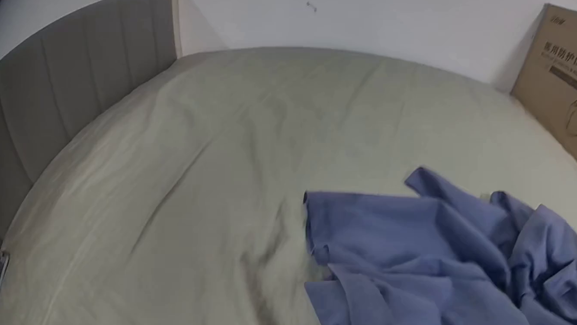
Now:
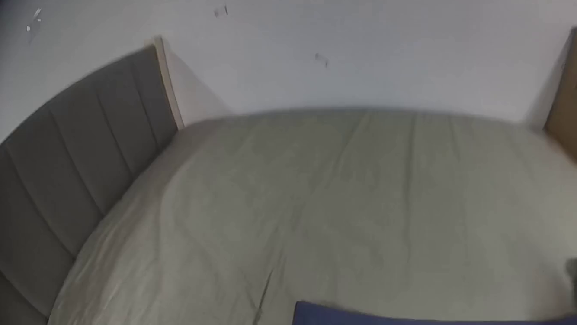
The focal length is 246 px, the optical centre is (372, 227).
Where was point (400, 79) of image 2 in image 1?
[377, 30]
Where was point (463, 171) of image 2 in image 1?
[414, 89]
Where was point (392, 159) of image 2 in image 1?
[353, 74]
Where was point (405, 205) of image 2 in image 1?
[353, 94]
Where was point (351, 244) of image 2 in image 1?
[302, 105]
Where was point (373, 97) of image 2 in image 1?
[351, 43]
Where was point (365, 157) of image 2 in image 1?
[331, 71]
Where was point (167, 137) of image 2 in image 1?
[167, 62]
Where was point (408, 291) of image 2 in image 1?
[339, 130]
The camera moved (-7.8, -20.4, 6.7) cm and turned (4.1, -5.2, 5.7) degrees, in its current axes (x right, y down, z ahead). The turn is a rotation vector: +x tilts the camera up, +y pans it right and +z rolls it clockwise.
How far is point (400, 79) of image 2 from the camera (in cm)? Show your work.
Same point in image 1: (377, 30)
Lens distortion: too large to triangulate
Depth ≈ 73.2 cm
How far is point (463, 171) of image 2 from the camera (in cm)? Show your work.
Same point in image 1: (414, 89)
Lens distortion: too large to triangulate
Depth ≈ 52.0 cm
